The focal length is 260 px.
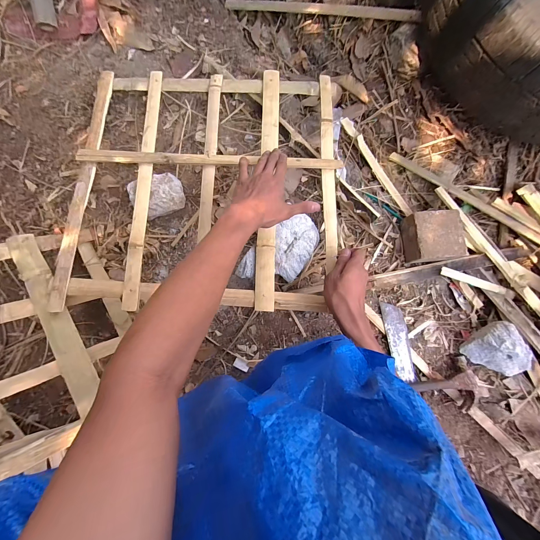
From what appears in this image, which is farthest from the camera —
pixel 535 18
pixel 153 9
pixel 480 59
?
pixel 153 9

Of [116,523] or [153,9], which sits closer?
[116,523]

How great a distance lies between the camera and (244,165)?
43.8cm

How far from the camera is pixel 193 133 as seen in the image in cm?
57.7

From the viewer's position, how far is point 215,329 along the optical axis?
54.2 cm

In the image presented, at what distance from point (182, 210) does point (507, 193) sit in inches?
27.47

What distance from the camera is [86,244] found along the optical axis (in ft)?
1.785

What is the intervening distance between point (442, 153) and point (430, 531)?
2.187 feet

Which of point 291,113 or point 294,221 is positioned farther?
point 291,113

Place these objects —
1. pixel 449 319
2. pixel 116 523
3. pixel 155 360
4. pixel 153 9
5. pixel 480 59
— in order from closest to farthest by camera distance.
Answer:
pixel 116 523
pixel 155 360
pixel 480 59
pixel 449 319
pixel 153 9

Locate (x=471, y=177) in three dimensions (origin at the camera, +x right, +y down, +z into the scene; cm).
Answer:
(43.4, -20.0, 55.6)

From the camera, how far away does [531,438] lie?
0.516 m

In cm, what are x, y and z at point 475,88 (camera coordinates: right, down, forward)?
(37.5, -33.0, 46.9)

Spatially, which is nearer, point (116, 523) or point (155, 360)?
point (116, 523)

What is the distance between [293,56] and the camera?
2.111 feet

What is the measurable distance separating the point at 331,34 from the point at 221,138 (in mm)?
368

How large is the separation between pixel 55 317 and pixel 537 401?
944mm

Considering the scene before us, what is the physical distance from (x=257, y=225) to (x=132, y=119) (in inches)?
17.20

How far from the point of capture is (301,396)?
0.241 m

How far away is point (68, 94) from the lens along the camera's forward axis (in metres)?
0.584

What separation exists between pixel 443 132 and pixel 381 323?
0.446 metres

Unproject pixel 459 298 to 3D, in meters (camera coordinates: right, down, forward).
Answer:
(0.411, 0.062, 0.558)

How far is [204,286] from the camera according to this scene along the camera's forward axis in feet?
0.917
